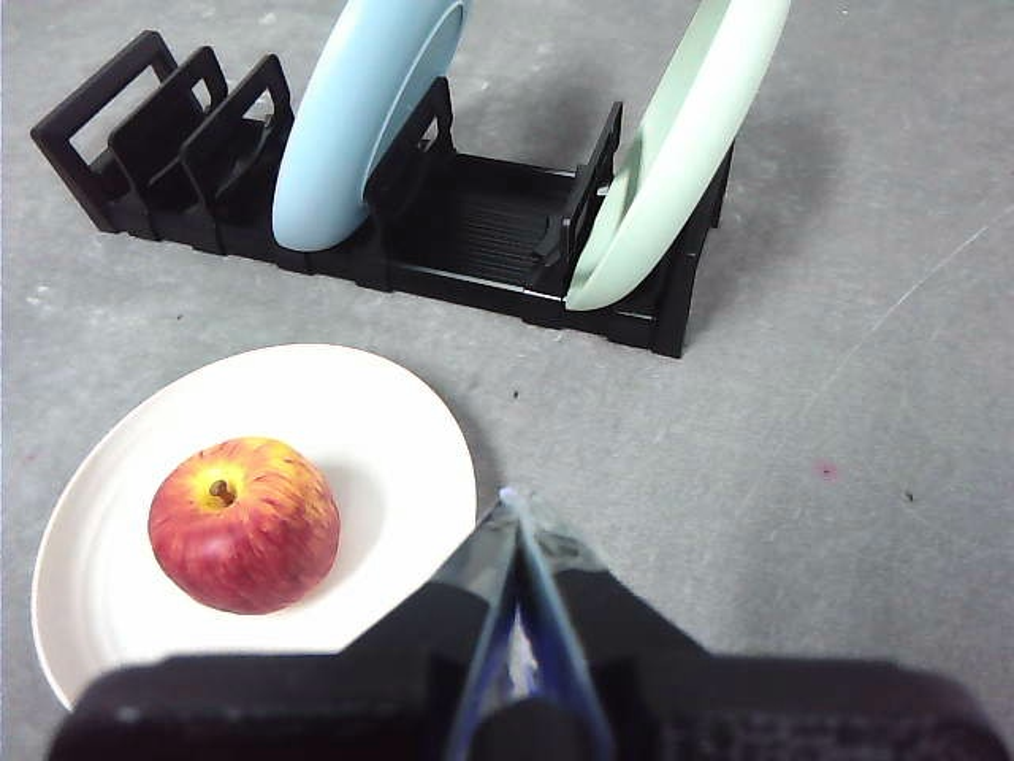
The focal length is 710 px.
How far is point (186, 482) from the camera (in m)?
0.286
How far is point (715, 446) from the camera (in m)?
0.361
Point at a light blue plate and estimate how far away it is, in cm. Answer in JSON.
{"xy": [388, 48], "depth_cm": 30.7}
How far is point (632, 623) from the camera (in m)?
0.086
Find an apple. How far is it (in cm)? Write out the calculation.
Position in the image: (244, 523)
Opposite edges: (183, 463), (309, 589)
Size in the image = sqrt((309 - 183)**2 + (589 - 463)**2) = 178 px
True size ~ 7.2 cm
Depth = focal length * true size / size in the image = 710 * 7.2 / 178 = 28.7 cm
